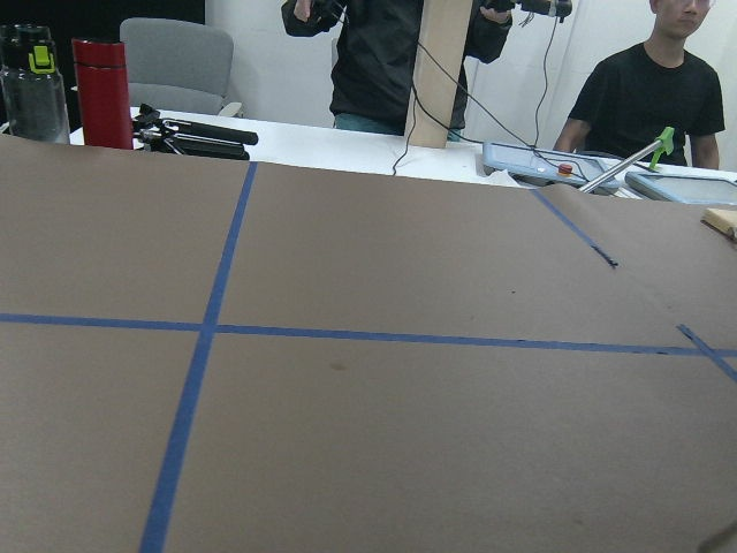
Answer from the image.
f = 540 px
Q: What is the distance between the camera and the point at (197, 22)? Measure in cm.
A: Roughly 217.6 cm
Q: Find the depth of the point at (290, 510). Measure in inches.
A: Roughly 10.3 in
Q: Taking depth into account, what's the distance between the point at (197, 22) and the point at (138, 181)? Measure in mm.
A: Roughly 1869 mm
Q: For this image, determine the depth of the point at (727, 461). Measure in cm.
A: Roughly 33.2 cm
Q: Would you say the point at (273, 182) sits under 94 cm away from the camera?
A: Yes
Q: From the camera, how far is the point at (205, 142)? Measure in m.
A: Roughly 0.939 m
